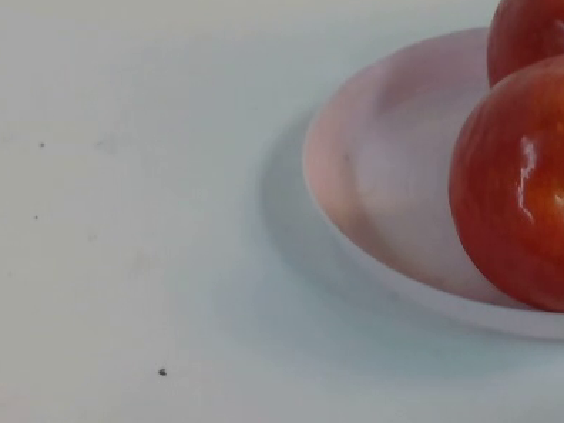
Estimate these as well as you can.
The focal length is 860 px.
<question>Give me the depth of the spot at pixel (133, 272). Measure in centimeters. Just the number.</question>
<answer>31.9</answer>
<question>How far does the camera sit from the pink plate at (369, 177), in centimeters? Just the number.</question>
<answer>34.9</answer>
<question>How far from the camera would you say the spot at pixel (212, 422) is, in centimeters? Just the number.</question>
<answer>26.2</answer>
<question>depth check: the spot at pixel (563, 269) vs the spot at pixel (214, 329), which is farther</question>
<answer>spot at pixel (214, 329)</answer>
